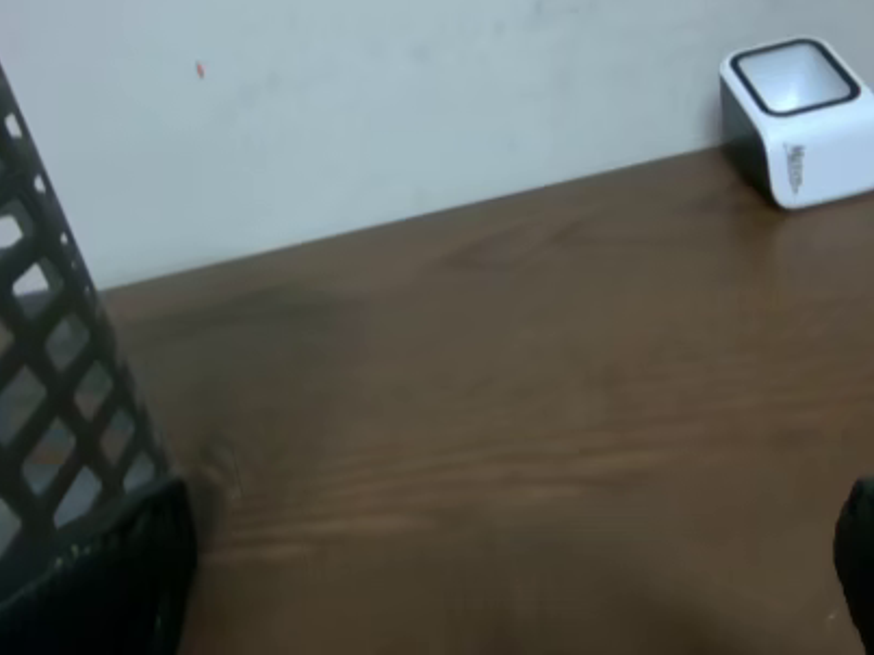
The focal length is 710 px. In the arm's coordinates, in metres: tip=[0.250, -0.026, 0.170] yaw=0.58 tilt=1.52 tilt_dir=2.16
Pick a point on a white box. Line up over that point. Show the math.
White box: at (805, 120)
Where the gripper would land: below the picture
Offset right in the picture ≈ 0.176 m
Offset up in the picture ≈ 0.399 m
Picture right, in the arm's axes = (cos(yaw), sin(yaw)) = (cos(0.58), sin(0.58)) = (0.836, 0.548)
Picture up, in the arm's axes = (-sin(yaw), cos(yaw)) = (-0.548, 0.836)
Move = offset right × picture right + offset up × picture up = 0.176 × (0.836, 0.548) + 0.399 × (-0.548, 0.836) = (-0.072, 0.430) m
New position = tip + move = (0.250, -0.026) + (-0.072, 0.430) = (0.178, 0.404) m
Distance to move = √((-0.072)² + 0.430²) = 0.436 m
Lined up before the move (within 0.02 m)? 0.436 ≥ 0.02, so no
